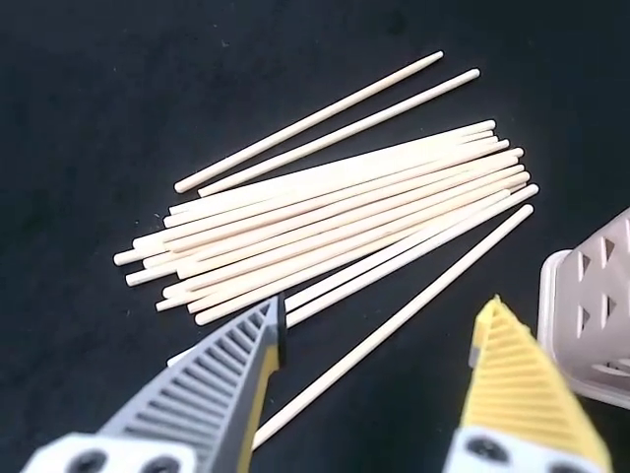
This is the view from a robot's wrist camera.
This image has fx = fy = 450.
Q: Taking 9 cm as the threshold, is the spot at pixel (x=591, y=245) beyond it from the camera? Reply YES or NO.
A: YES
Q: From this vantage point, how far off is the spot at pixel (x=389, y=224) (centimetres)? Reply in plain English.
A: 22.8 cm.
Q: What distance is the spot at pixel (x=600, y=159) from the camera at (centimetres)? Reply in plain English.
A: Depth: 26.5 cm.
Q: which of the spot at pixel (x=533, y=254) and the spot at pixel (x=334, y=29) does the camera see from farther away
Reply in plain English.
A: It would be the spot at pixel (x=334, y=29).
